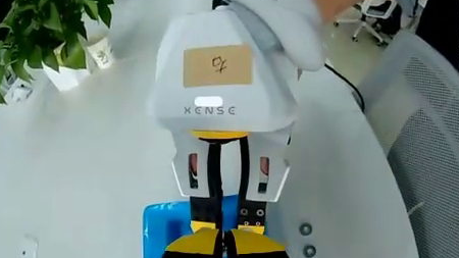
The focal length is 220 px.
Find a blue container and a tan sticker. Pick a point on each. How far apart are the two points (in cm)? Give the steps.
Blue container: at (165, 220), depth ≈ 22.9 cm
Tan sticker: at (209, 65), depth ≈ 7.6 cm
Difference in the image plane ≈ 14.1 cm
Depth difference = 22.9 - 7.6 = 15.3 cm
Straight-line distance = √(difference in the image plane² + depth difference²) = √(14.1² + 15.3²) = 20.8 cm
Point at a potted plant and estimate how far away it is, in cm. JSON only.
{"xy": [50, 40], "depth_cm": 32.0}
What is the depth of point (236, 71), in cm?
7.5
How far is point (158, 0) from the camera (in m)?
0.790
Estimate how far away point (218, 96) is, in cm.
7.6
